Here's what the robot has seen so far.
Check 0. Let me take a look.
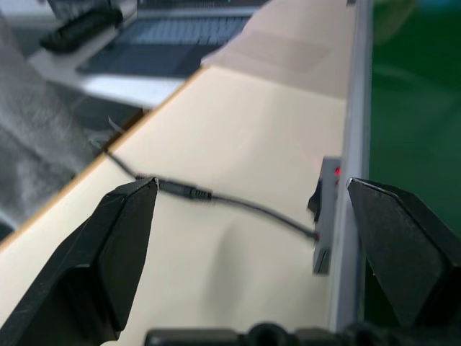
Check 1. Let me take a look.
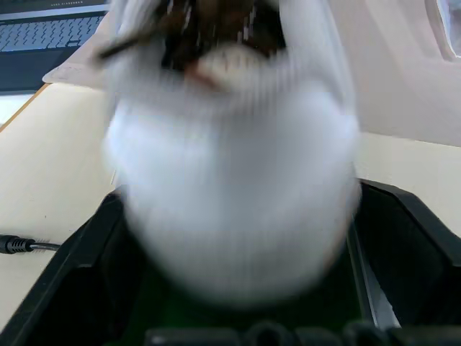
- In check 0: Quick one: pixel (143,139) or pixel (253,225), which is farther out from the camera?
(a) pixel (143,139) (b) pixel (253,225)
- a
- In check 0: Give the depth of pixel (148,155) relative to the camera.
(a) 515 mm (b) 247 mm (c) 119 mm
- b
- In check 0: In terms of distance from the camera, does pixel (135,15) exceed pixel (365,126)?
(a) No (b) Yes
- b
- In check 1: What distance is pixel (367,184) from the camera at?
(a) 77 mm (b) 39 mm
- a
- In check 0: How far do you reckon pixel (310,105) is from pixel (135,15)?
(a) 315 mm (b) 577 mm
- b
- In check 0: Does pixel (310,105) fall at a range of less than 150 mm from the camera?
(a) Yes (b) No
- b
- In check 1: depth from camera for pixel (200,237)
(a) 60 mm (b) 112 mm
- a
